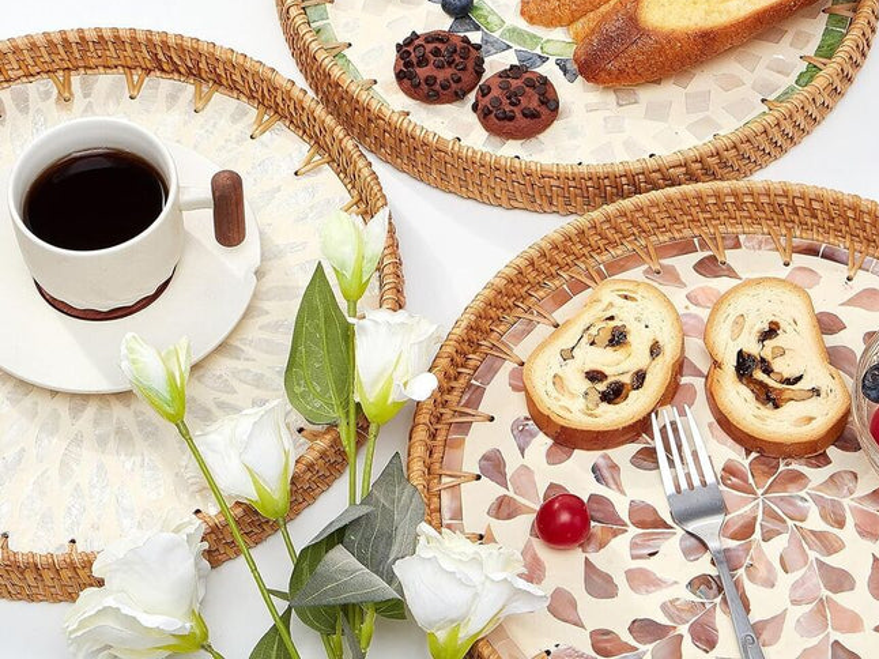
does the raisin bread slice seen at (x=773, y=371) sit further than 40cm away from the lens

yes

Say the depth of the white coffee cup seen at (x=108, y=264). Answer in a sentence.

It's about 87.9cm away.

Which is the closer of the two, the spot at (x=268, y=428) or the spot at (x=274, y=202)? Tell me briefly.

the spot at (x=268, y=428)

